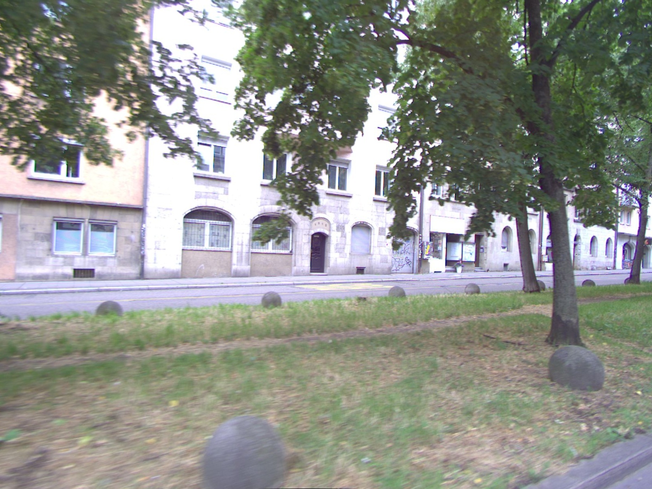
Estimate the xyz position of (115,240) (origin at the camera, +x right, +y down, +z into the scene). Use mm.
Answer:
(-8524, -161, 15914)

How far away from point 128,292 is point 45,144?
670cm

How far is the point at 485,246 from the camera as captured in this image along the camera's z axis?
95.1 feet

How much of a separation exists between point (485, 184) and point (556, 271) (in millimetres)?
1624

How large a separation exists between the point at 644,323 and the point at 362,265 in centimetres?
1600

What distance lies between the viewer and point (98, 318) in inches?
270

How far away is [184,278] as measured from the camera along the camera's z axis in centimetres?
1578

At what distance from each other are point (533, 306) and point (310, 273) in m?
11.8

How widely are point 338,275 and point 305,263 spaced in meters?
2.20

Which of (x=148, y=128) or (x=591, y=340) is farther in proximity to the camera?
(x=591, y=340)

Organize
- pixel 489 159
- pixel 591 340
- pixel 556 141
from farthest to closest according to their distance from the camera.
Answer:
pixel 556 141 → pixel 591 340 → pixel 489 159

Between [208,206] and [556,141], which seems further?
[208,206]

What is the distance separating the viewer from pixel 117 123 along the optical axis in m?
4.43

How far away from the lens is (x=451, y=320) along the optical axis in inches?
303

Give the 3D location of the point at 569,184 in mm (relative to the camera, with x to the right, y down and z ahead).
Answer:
(3984, -944, 6747)

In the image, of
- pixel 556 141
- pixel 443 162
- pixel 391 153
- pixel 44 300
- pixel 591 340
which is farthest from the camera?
pixel 44 300

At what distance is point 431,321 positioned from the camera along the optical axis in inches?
308

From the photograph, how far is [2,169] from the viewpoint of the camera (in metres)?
13.9

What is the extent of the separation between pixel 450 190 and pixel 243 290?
8.40 m

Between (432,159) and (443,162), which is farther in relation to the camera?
(432,159)

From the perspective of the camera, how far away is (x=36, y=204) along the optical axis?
569 inches

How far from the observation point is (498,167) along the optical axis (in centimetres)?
493

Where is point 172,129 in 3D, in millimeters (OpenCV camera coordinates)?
(-1717, -1231, 4436)
